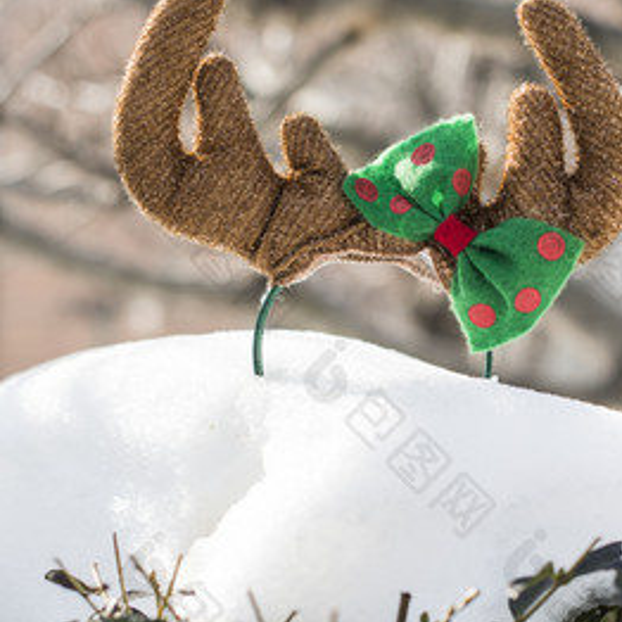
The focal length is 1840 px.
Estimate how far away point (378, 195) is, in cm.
95.3
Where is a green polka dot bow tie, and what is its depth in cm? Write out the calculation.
Pixel: (480, 257)
Edges: (388, 150), (542, 312)
Apparent size = √((542 − 388)² + (312 − 150)²) = 224 px
Actual size ≈ 11.5 cm
Distance from the camera = focal length × actual size ÷ apparent size = 1840 × 11.5 ÷ 224 = 94.5 cm
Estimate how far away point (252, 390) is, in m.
0.870
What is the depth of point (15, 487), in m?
0.851
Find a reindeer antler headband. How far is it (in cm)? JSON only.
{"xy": [395, 183], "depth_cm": 95.1}
